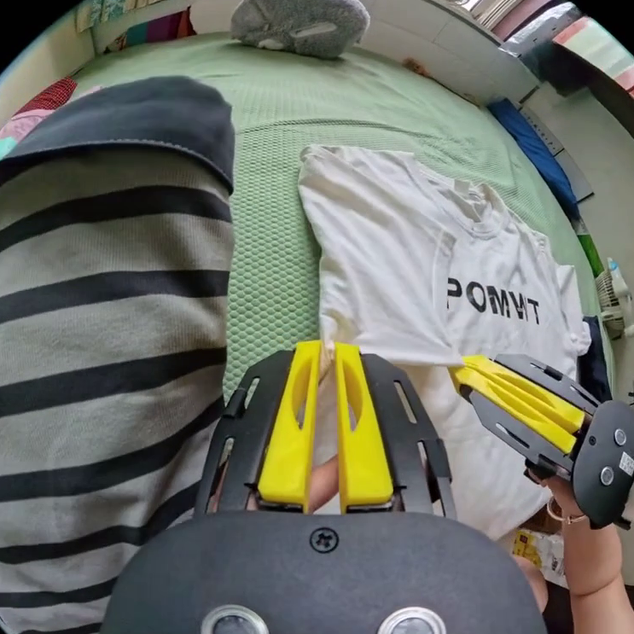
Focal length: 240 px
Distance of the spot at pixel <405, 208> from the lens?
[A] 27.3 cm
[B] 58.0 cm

[A]

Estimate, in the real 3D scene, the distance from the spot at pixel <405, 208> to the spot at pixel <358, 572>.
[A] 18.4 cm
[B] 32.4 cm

[B]

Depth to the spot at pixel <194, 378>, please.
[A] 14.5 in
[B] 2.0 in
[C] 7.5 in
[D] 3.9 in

[D]

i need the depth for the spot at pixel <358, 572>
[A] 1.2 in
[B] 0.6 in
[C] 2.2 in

[A]

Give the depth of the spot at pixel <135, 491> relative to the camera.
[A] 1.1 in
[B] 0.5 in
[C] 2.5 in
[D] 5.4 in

[C]

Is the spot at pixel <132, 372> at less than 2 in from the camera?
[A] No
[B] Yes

[A]

